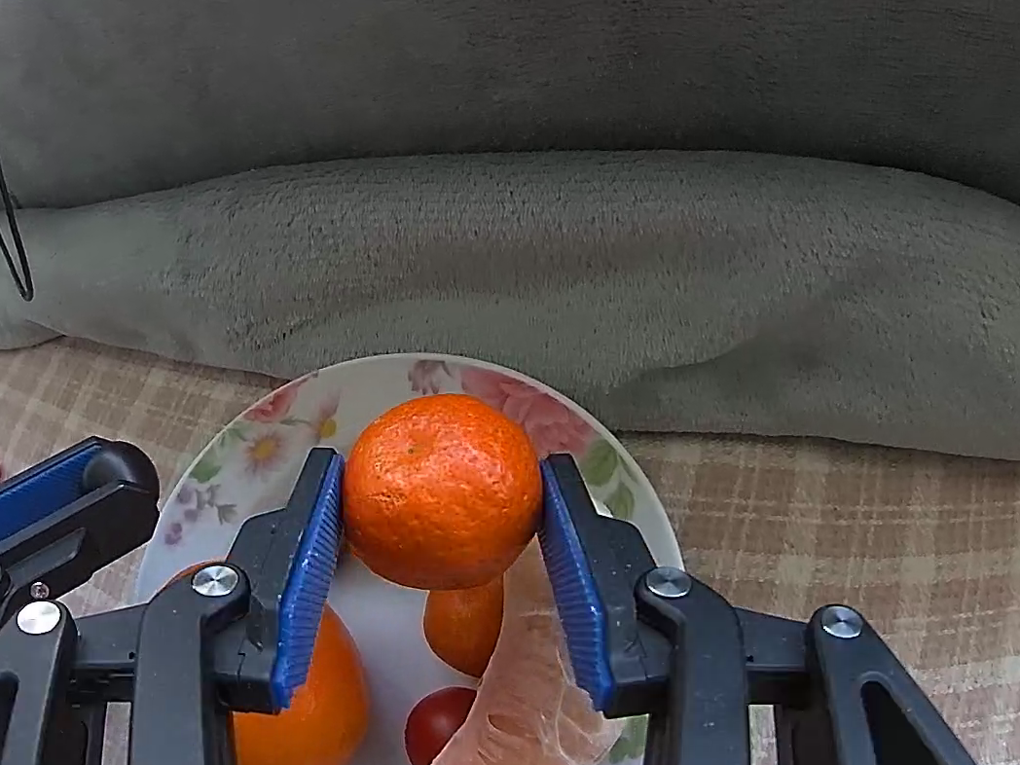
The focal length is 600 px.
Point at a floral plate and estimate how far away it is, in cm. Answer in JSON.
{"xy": [254, 458], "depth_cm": 20.6}
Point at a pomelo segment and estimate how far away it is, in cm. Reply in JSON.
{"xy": [529, 740], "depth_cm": 11.2}
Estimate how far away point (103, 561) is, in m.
0.125
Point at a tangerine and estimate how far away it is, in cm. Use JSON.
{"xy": [443, 490], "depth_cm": 10.1}
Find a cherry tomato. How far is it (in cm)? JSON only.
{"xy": [438, 713], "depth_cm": 13.7}
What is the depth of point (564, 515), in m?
0.098
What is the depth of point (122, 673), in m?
0.062
